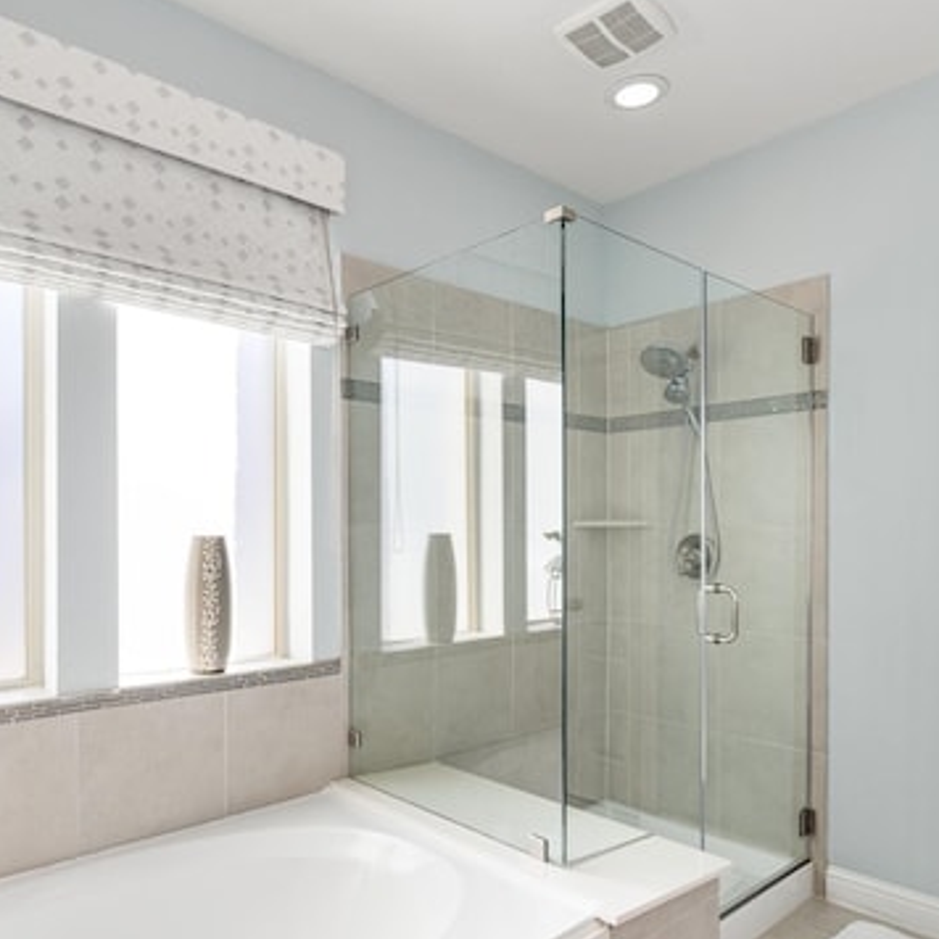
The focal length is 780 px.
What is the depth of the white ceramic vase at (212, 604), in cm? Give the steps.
Opposite edges: (209, 534), (208, 676)
Real size ≈ 38.0 cm
Apparent size = √((209 − 208)² + (676 − 534)²) = 142 px
Depth = focal length × real size / apparent size = 780 × 38.0 / 142 = 208.7 cm
